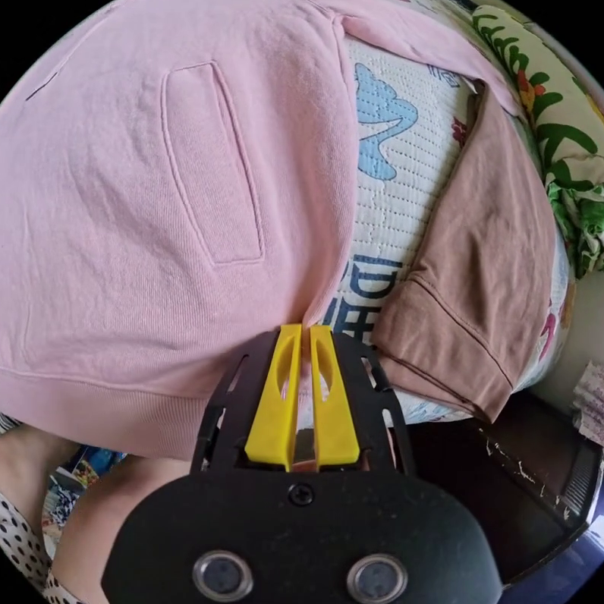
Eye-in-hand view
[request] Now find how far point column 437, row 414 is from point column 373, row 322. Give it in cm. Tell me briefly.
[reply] About 25.5cm, straight-line.
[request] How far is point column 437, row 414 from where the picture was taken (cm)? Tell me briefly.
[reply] Estimated at 30.3cm.
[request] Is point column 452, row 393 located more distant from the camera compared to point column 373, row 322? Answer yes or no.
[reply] yes
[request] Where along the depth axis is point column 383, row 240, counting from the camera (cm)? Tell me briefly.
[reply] About 20.5cm.
